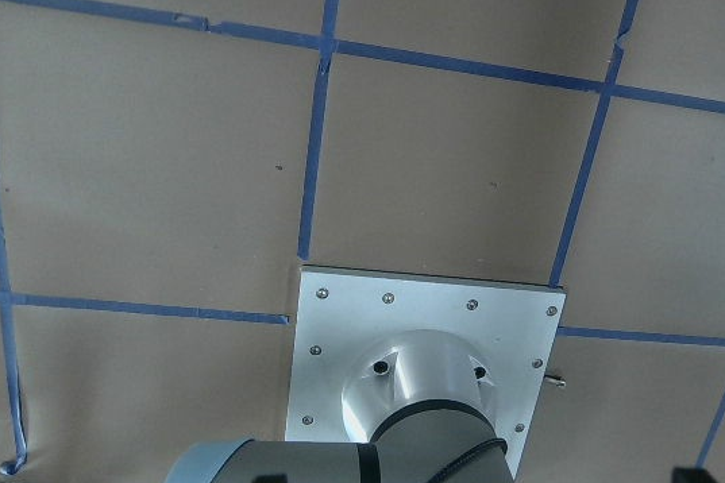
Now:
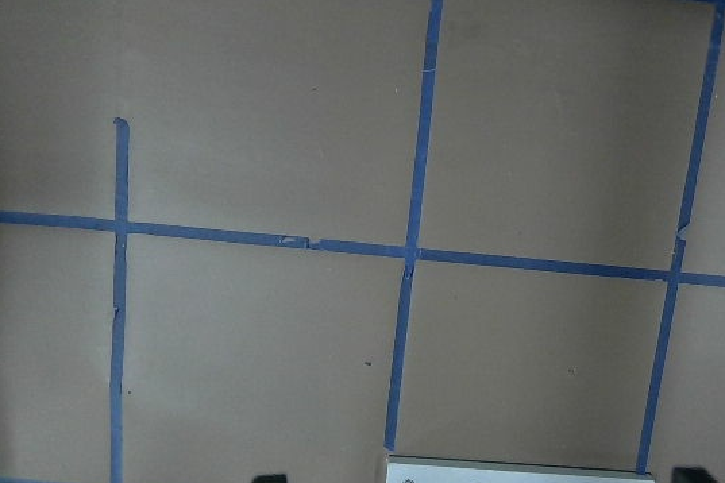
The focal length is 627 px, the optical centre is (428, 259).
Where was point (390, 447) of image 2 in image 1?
[304, 256]
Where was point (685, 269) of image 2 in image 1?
[619, 81]
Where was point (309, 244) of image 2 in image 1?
[208, 26]
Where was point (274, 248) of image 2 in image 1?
[167, 28]
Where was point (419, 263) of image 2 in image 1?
[336, 57]
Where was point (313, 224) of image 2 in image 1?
[213, 1]
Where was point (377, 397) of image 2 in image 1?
[289, 204]
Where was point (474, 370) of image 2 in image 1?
[393, 179]
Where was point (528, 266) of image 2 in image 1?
[456, 67]
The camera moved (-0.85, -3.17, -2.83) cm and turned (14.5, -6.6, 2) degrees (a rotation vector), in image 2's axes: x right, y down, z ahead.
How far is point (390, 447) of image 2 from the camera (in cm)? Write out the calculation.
Match in image 1: (304, 256)
Lens distortion: small
Corrected for the turn = (304, 256) rotated by (-14.5, 6.6, -2) degrees = (378, 420)
Parallax in y = 420 - 447 = -27 px
Pixels from centre = 420 - 259 = 161 px
Depth = (focal length · move down - pixels from centre · move ahead) / parallax = (627 · (-3.17) - 161 · (-2.83)) / (-27) = (-1987.59 - (-455.63)) / (-27) = -1531.96 / (-27) = 56.7 cm
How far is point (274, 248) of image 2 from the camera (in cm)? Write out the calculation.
Match in image 1: (167, 28)
Lens distortion: small
Corrected for the turn = (167, 28) rotated by (-14.5, 6.6, -2) degrees = (256, 209)
Parallax in y = 209 - 248 = -39 px
Pixels from centre = 209 - 259 = -50 px
Depth = (focal length · move down - pixels from centre · move ahead) / parallax = (627 · (-3.17) - (-50) · (-2.83)) / (-39) = (-1987.59 - 141.5) / (-39) = -2129.09 / (-39) = 54.6 cm
